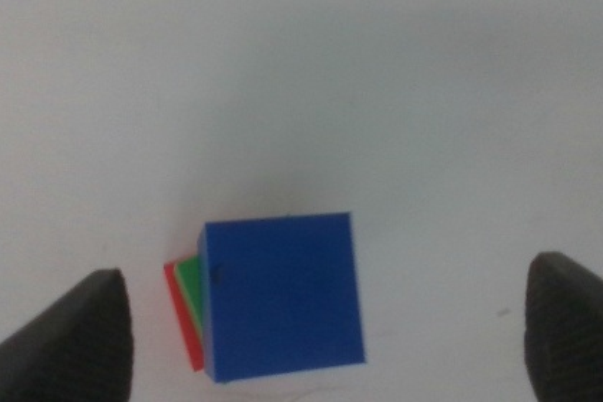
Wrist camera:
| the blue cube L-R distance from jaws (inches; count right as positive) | -0.6 |
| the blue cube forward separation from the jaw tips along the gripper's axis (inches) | 3.4 |
